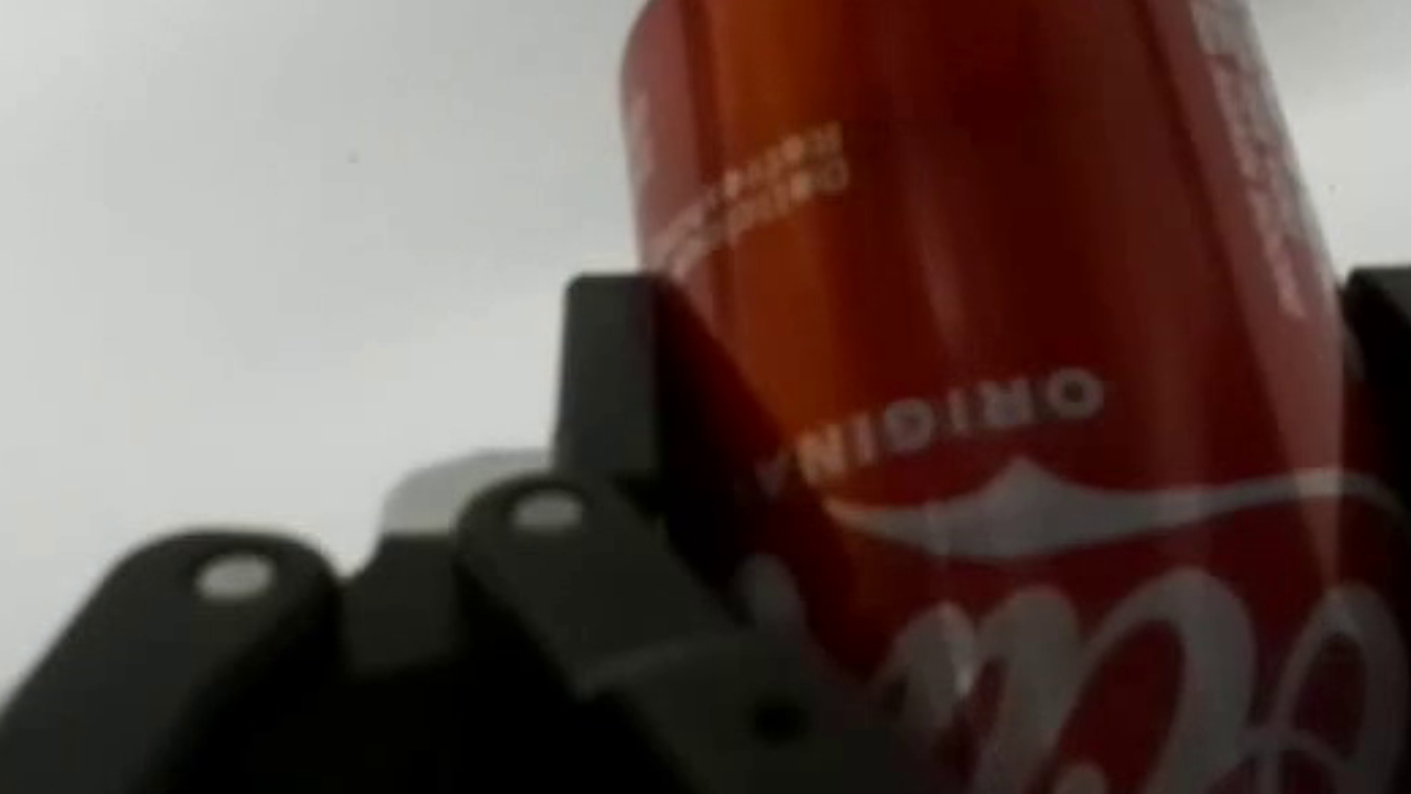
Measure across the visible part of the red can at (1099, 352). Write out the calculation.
True span ≈ 4.9 cm
Edge pixels: (716, 476), (1331, 278)
Span in the image = sqrt((1331 - 716)^2 + (476 - 278)^2) = 646 px
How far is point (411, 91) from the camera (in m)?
0.263
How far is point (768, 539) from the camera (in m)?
0.141
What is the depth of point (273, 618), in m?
0.113
